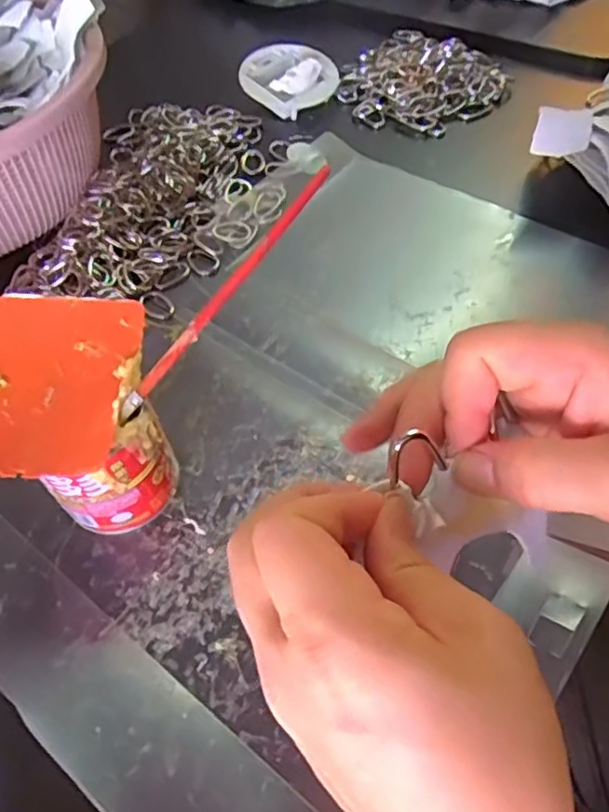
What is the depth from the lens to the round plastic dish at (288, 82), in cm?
57.1
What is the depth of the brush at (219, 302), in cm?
31.2
